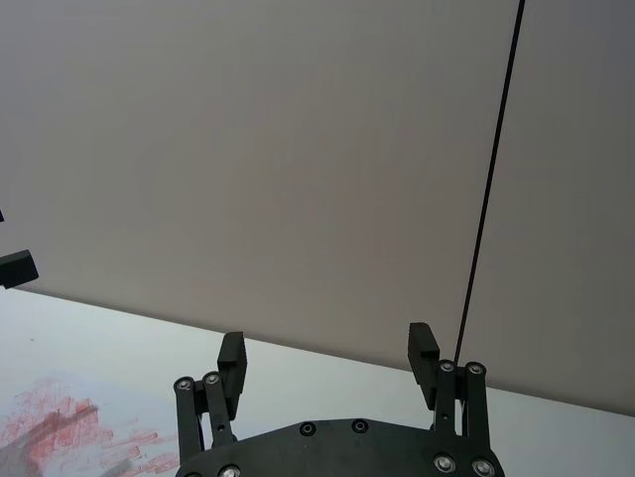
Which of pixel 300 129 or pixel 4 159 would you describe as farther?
pixel 4 159

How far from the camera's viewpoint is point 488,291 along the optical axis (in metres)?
0.432

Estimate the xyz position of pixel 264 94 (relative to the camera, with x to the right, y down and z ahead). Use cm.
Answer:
(-6.2, -16.0, 43.4)

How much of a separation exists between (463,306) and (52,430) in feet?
1.440

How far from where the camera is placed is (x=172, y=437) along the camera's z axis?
36.8 centimetres

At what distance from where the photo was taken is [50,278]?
590 mm

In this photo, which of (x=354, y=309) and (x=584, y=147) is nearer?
(x=584, y=147)

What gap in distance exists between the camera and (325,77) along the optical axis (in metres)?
0.412

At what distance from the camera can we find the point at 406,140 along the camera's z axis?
40.9 cm

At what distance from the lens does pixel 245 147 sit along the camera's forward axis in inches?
17.97

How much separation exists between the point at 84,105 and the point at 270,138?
0.832 ft

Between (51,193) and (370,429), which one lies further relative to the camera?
(51,193)

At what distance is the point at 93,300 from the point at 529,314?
0.590 meters

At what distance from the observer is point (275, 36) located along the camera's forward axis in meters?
0.414

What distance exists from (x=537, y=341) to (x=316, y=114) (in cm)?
35.2

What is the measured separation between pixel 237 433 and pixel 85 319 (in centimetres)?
29.2

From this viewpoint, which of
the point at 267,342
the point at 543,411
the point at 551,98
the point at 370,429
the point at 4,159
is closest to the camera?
the point at 370,429

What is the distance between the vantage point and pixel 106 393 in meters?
0.411

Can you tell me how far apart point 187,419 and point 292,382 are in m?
0.320

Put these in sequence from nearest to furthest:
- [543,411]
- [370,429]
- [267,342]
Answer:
1. [370,429]
2. [543,411]
3. [267,342]

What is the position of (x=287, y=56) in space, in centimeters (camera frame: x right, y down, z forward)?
(-3.5, -19.6, 41.6)

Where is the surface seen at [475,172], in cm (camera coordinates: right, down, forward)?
(16.1, -6.8, 40.0)

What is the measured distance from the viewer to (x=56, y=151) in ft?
1.717
